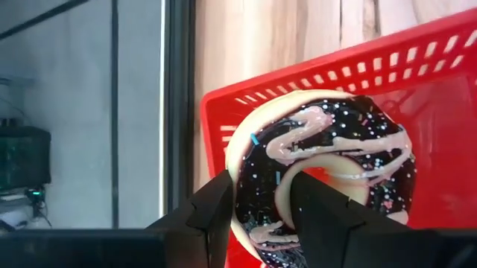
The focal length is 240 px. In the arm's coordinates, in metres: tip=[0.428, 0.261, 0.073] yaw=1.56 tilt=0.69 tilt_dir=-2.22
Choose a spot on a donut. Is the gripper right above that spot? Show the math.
Donut: at (323, 129)
Where the gripper would land: (262, 178)
Offset right in the picture ≈ 0.029 m
Offset up in the picture ≈ 0.021 m
Picture right, in the arm's axes = (cos(yaw), sin(yaw)) = (cos(1.56), sin(1.56)) = (0.011, 1.000)
Picture up, in the arm's axes = (-sin(yaw), cos(yaw)) = (-1.000, 0.011)
Move = offset right × picture right + offset up × picture up = 0.029 × (0.011, 1.000) + 0.021 × (-1.000, 0.011) = (-0.021, 0.029) m
Goal = tip + move = (0.428, 0.261) + (-0.021, 0.029) = (0.407, 0.290) m
Distance to move = √((-0.021)² + 0.029²) = 0.036 m
Lined up (within 0.02 m)? 0.036 ≥ 0.02, so no
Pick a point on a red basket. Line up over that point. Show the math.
Red basket: at (411, 68)
Where the gripper would land: (262, 178)
Offset right in the picture ≈ 0.059 m
Offset up in the picture ≈ 0.056 m
Picture right, in the arm's axes = (cos(yaw), sin(yaw)) = (cos(1.56), sin(1.56)) = (0.011, 1.000)
Picture up, in the arm's axes = (-sin(yaw), cos(yaw)) = (-1.000, 0.011)
Move = offset right × picture right + offset up × picture up = 0.059 × (0.011, 1.000) + 0.056 × (-1.000, 0.011) = (-0.055, 0.060) m
Goal = tip + move = (0.428, 0.261) + (-0.055, 0.060) = (0.373, 0.321) m
Distance to move = √((-0.055)² + 0.060²) = 0.081 m
Lined up before the move (within 0.02 m)? 0.081 ≥ 0.02, so no
